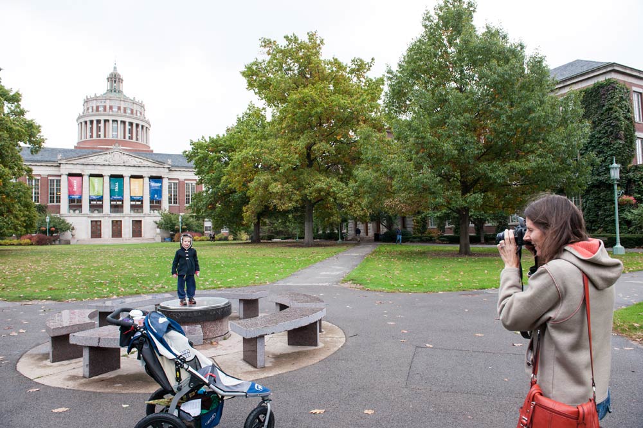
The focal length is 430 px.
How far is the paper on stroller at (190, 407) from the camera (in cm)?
335.7
